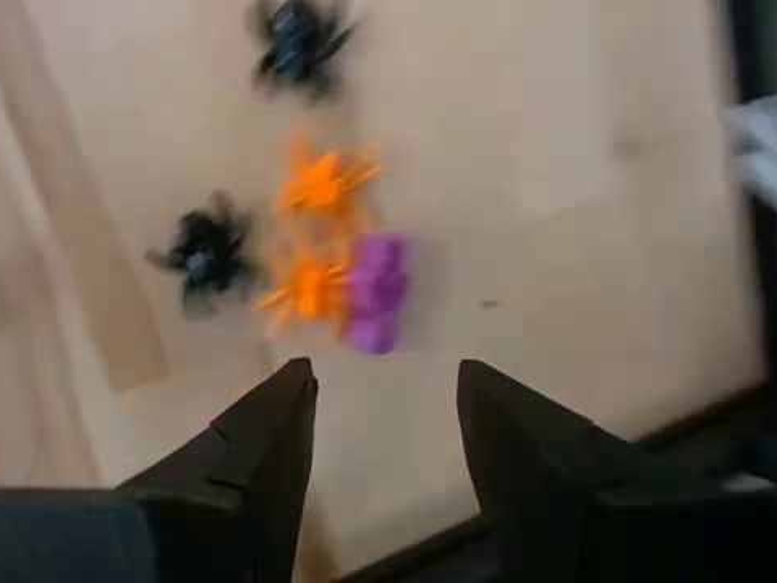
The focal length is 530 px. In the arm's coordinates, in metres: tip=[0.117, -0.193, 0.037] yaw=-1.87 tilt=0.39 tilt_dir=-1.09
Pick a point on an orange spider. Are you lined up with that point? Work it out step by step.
Orange spider: pixel (314, 293)
Where the gripper would land: (330, 344)
Error right in the image ~ -0.005 m
Error up in the image ~ 0.016 m
Image right, in the arm's axes = (cos(yaw), sin(yaw)) = (cos(-1.87), sin(-1.87)) = (-0.295, -0.956)
Image up, in the arm's axes = (-sin(yaw), cos(yaw)) = (0.956, -0.295)
Move = error right * image right + error up * image up = -0.005 * (-0.295, -0.956) + 0.016 * (0.956, -0.295) = (0.017, 0.000) m
Goal = tip + move = (0.117, -0.193) + (0.017, 0.000) = (0.134, -0.193) m
Distance to move = sqrt(0.017**2 + 0.000**2) = 0.017 m
Lined up (within 0.02 m)? 0.017 < 0.02, so yes
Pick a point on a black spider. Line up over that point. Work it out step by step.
Black spider: pixel (300, 33)
Where the gripper would land: (330, 344)
Error right in the image ~ -0.009 m
Error up in the image ~ 0.090 m
Image right, in the arm's axes = (cos(yaw), sin(yaw)) = (cos(-1.87), sin(-1.87)) = (-0.295, -0.956)
Image up, in the arm's axes = (-sin(yaw), cos(yaw)) = (0.956, -0.295)
Move = error right * image right + error up * image up = -0.009 * (-0.295, -0.956) + 0.090 * (0.956, -0.295) = (0.089, -0.018) m
Goal = tip + move = (0.117, -0.193) + (0.089, -0.018) = (0.206, -0.211) m
Distance to move = sqrt(0.089**2 + (-0.018)**2) = 0.091 m
Already lined up (within 0.02 m)? 0.091 >= 0.02, so no
